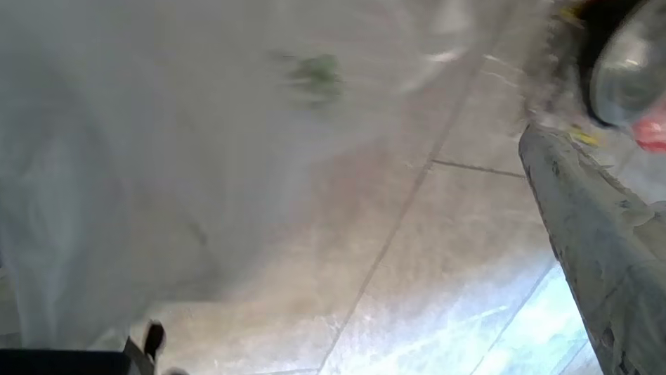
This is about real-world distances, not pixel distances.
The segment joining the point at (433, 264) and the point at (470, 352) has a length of 13.8 inches.
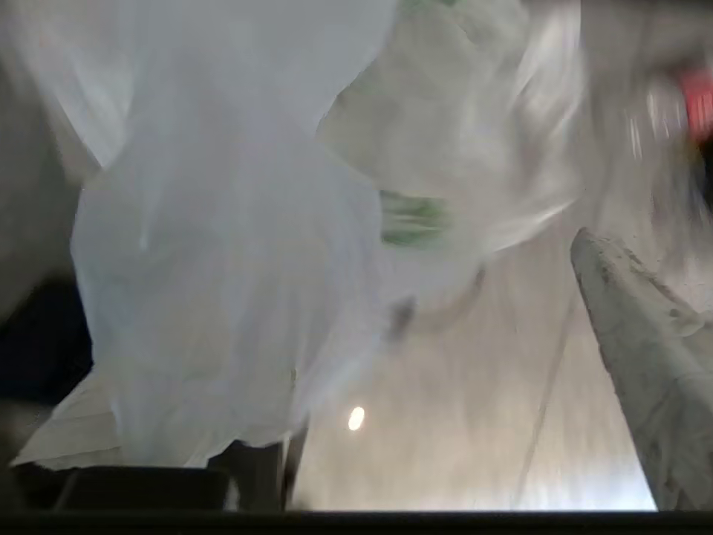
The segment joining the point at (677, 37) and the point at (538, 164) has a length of 7.3 inches.
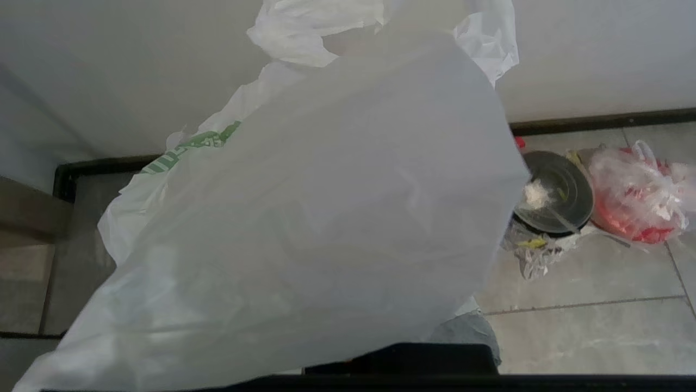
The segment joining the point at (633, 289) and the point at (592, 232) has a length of 5.3 inches.
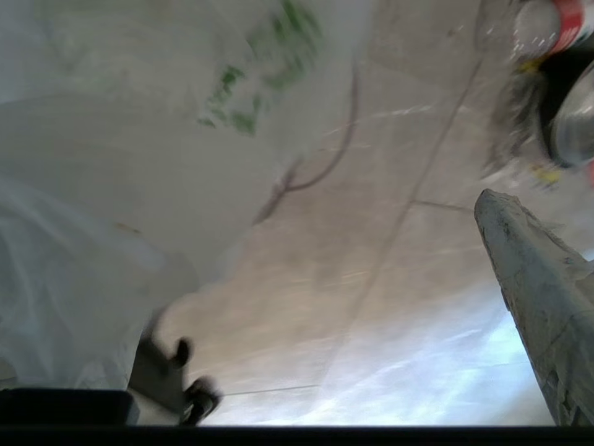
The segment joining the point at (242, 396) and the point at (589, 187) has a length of 30.4 inches.
